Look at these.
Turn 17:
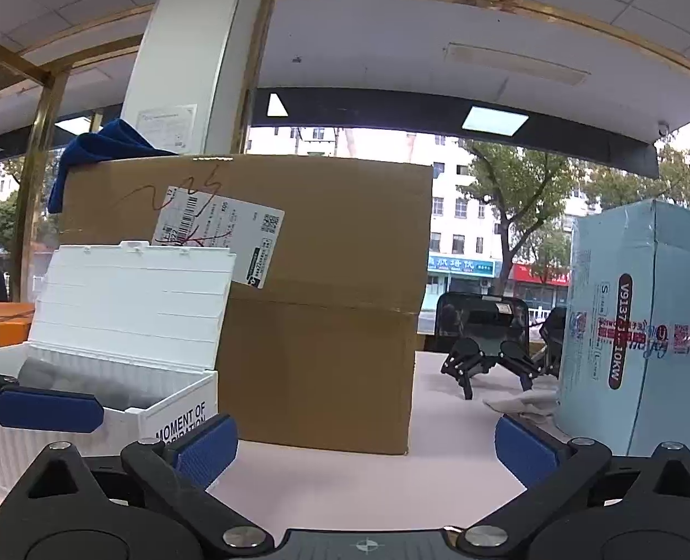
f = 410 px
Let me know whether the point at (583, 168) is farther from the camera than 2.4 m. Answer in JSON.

{"answer": true}

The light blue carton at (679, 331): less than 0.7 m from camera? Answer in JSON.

{"answer": true}

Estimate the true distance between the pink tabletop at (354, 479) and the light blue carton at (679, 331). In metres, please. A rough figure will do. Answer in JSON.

{"answer_m": 0.35}

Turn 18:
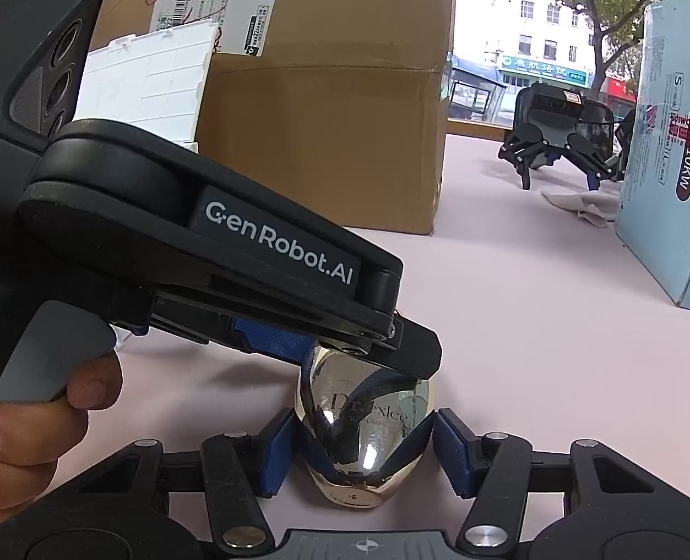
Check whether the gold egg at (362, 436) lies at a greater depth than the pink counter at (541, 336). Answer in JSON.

{"answer": false}

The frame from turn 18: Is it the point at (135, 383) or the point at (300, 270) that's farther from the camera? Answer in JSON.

{"answer": "point at (135, 383)"}

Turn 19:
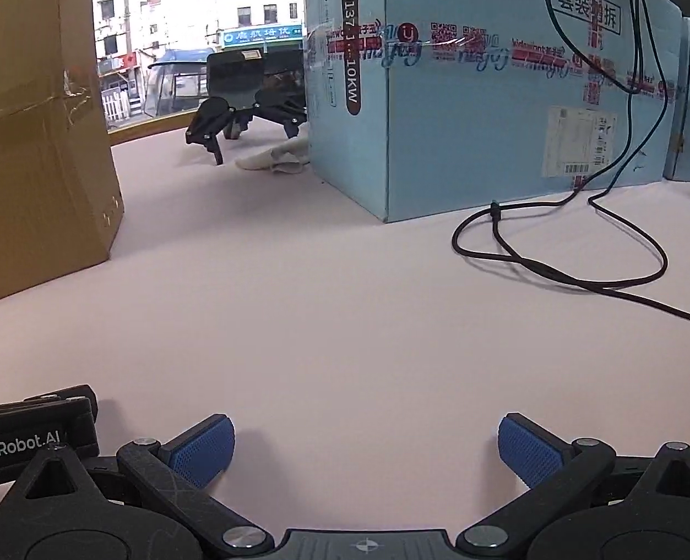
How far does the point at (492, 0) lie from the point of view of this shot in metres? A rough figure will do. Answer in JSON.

{"answer_m": 0.25}

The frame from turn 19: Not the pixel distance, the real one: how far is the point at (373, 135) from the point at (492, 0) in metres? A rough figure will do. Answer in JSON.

{"answer_m": 0.15}

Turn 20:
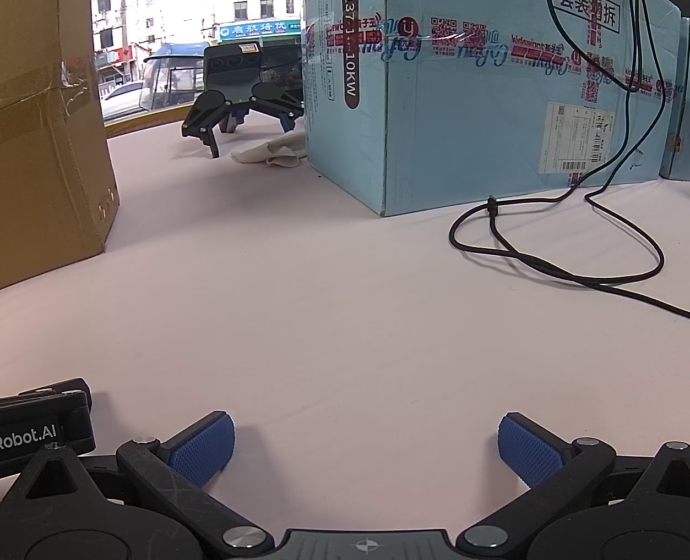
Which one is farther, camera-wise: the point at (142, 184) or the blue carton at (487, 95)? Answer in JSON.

{"answer": "point at (142, 184)"}

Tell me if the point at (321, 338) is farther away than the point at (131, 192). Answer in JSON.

{"answer": false}

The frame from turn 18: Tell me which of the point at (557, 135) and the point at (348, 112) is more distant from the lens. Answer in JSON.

{"answer": "point at (557, 135)"}

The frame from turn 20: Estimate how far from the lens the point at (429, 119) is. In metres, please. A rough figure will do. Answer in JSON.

{"answer_m": 0.29}

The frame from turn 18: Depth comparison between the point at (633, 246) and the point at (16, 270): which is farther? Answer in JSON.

{"answer": "point at (633, 246)"}

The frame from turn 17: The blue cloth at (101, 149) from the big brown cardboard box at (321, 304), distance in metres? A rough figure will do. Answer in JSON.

{"answer_m": 0.31}

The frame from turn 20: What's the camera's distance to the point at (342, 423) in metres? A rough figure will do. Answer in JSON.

{"answer_m": 0.15}

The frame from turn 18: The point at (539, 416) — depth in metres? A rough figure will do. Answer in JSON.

{"answer_m": 0.17}

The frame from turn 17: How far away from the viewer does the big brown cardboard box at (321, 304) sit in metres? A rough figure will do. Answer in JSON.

{"answer_m": 0.37}

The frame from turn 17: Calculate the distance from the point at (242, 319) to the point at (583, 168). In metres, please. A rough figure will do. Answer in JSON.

{"answer_m": 4.30}

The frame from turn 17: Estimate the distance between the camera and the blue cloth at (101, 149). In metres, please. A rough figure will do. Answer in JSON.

{"answer_m": 0.39}

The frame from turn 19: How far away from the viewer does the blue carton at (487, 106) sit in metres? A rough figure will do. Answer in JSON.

{"answer_m": 0.30}

